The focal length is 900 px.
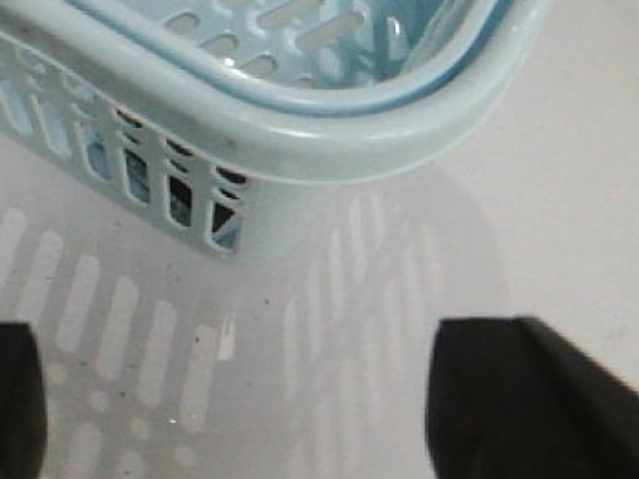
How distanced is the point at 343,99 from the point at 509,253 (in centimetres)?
22.1

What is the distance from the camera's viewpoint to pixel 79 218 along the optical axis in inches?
14.92

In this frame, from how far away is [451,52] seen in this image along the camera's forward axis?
0.220m

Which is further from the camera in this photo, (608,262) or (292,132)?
(608,262)

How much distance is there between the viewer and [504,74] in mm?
222

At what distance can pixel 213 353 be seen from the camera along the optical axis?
1.213 feet

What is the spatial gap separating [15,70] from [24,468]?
0.739ft

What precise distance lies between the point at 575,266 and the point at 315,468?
0.482 feet

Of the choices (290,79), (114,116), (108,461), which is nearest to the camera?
(114,116)

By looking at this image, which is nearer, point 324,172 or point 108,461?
point 324,172

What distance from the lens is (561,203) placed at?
426 mm

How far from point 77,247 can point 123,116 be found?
0.104 metres

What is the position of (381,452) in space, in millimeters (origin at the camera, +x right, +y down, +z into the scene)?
(23, 82, 369)

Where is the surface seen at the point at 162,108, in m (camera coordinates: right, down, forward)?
(-0.037, -0.031, 0.208)

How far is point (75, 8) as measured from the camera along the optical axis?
209 millimetres

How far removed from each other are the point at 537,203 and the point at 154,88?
25.8 cm

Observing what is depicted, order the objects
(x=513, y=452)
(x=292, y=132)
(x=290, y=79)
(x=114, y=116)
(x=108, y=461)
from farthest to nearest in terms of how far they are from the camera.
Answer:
(x=290, y=79)
(x=108, y=461)
(x=114, y=116)
(x=292, y=132)
(x=513, y=452)

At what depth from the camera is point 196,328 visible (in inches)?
14.65

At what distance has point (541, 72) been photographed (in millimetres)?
451

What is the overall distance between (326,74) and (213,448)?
176 mm

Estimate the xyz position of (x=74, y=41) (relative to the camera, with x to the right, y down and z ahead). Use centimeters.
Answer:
(-5.8, -4.7, 20.5)

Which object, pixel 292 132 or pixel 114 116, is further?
pixel 114 116

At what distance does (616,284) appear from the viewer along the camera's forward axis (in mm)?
415
